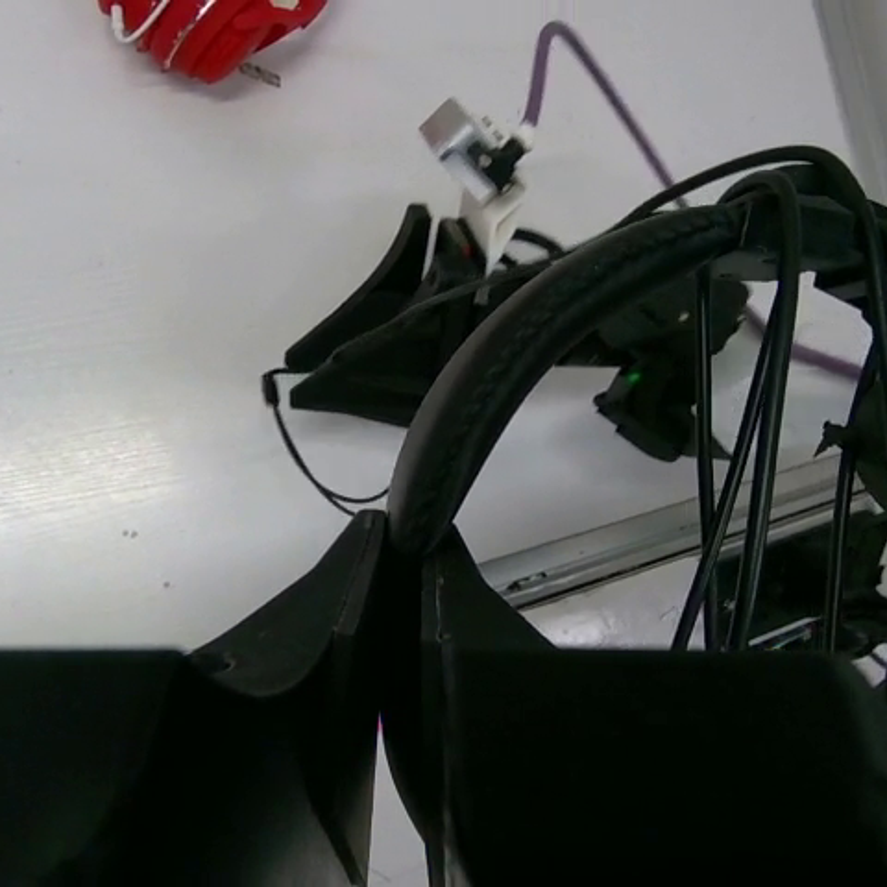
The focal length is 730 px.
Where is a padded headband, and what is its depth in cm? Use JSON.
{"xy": [492, 374], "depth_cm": 11.8}
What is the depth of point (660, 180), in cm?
62.7
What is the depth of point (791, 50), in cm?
69.0
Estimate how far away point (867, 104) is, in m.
0.726
